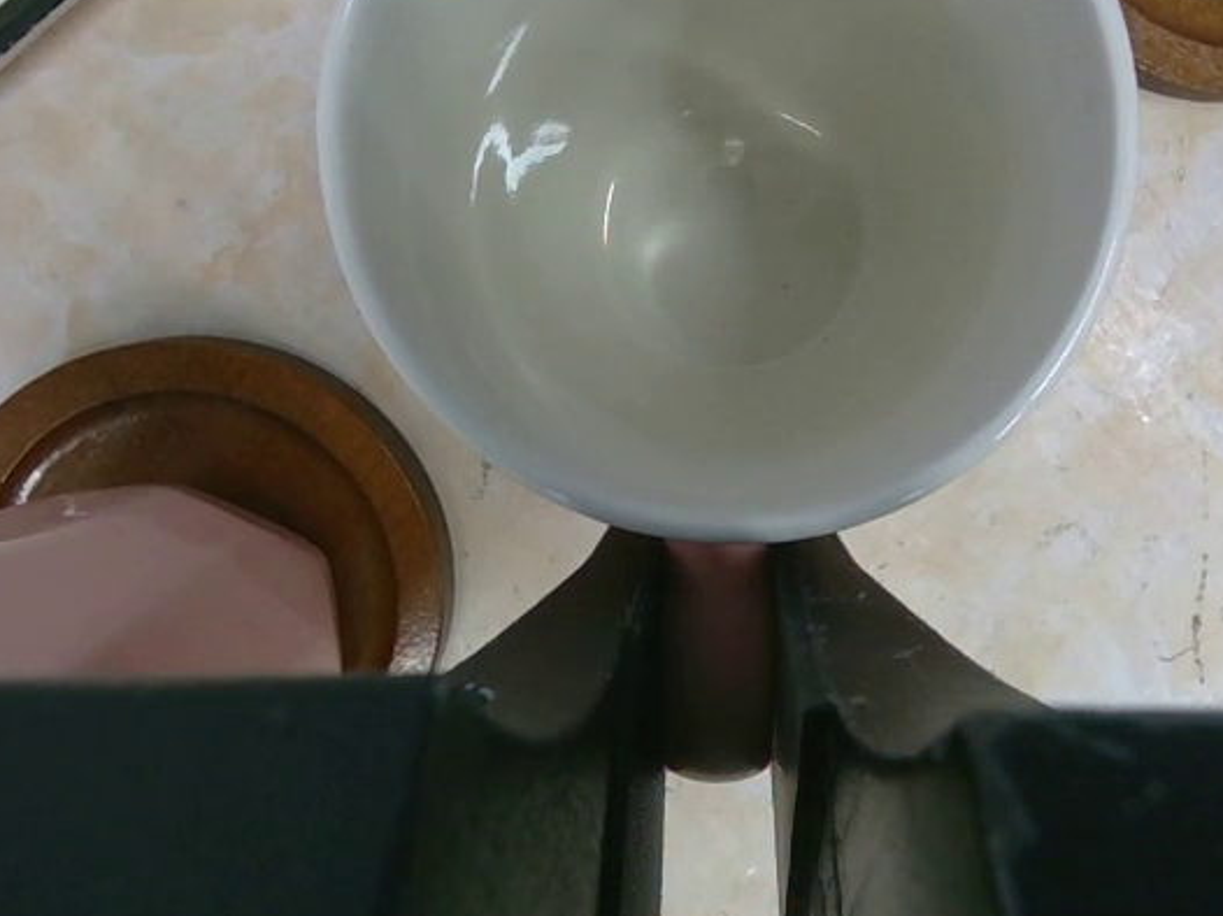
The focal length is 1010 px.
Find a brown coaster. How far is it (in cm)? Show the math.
Location: (210, 414)
Opposite edges: (4, 404), (450, 557)
Span in pixels = sqrt((450 - 4)**2 + (557 - 404)**2) = 472 px
True span ~ 9.8 cm
Depth = focal length * true span / span in pixels = 1010 * 9.8 / 472 = 21.0 cm
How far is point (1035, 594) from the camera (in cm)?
23.6
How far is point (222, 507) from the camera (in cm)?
20.7
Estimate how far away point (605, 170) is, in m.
0.132
